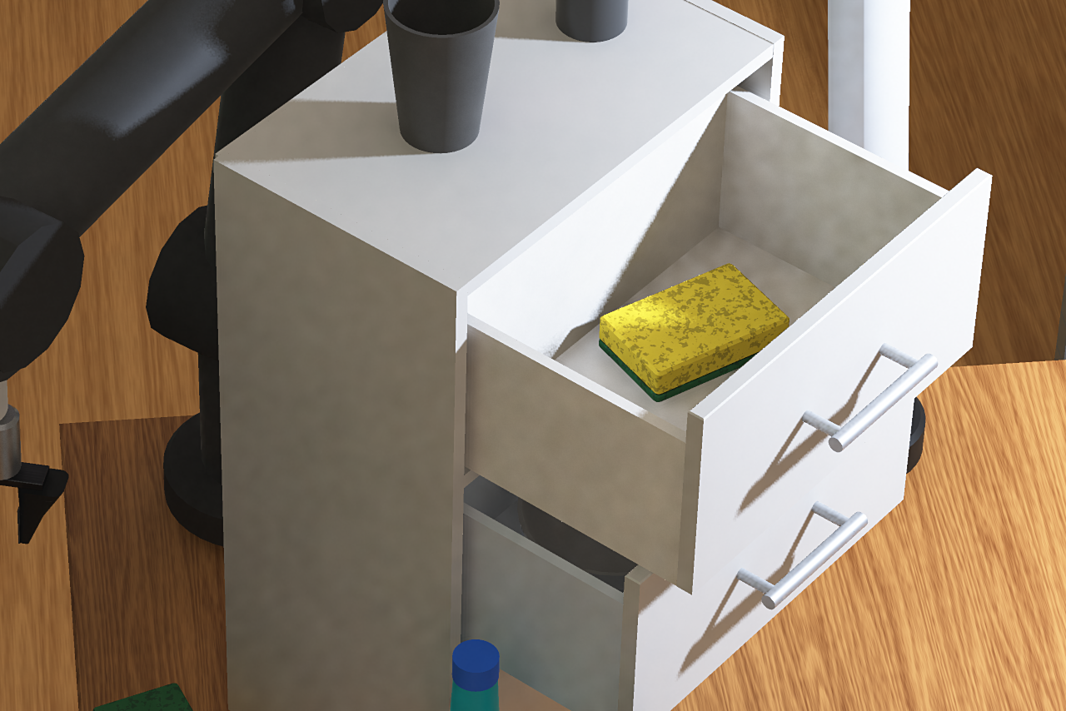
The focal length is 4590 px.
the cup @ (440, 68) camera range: 2.83 m.
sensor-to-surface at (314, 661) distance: 3.09 m.
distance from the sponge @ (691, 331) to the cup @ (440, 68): 0.26 m.
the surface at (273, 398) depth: 2.96 m.
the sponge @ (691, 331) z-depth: 2.96 m.
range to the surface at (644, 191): 2.97 m.
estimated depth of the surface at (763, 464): 2.82 m.
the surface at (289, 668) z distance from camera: 3.12 m.
